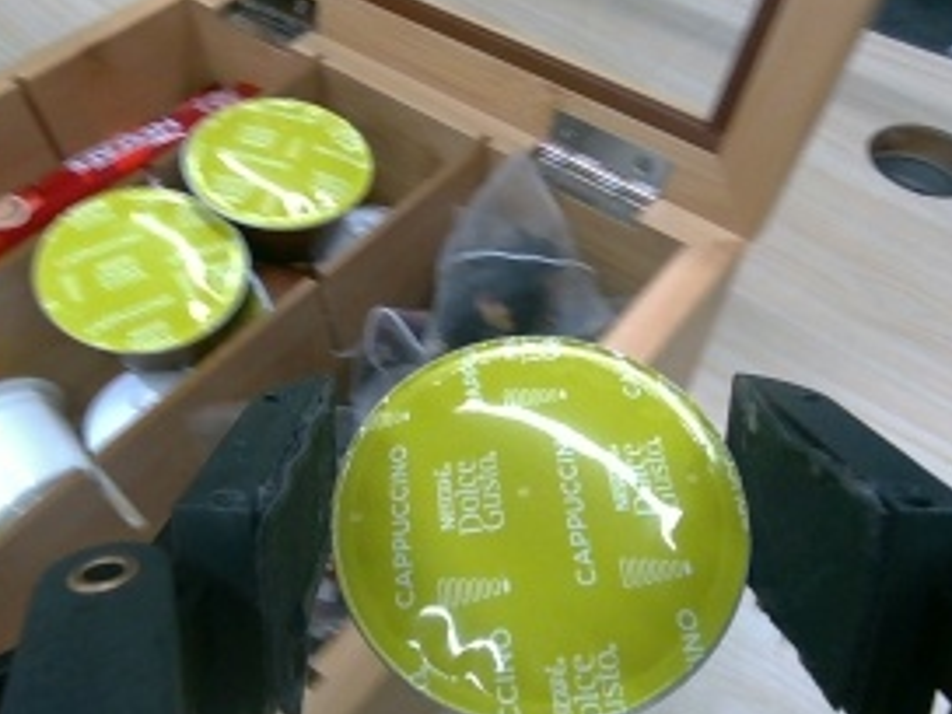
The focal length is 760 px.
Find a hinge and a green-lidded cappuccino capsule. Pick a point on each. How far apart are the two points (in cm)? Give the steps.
Hinge: pixel (603, 169), depth ≈ 21.6 cm
Green-lidded cappuccino capsule: pixel (540, 512), depth ≈ 8.1 cm
Offset in the image plane ≈ 8.0 cm
Depth offset = 21.6 − 8.1 = 13.5 cm
Total distance = √(offset in the image plane² + depth offset²) = √(8.0² + 13.5²) = 15.7 cm
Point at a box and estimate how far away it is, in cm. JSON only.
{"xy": [453, 96], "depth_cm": 23.8}
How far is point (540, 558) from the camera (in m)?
0.080
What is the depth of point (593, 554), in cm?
7.9
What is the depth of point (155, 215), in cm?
20.9
